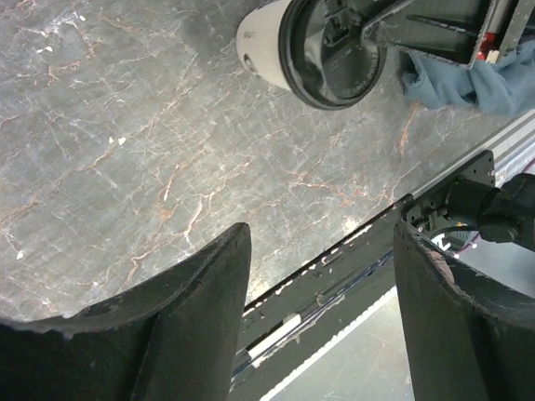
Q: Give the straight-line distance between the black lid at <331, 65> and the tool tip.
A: 159 mm
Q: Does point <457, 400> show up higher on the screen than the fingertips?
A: no
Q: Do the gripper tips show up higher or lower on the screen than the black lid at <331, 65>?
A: lower
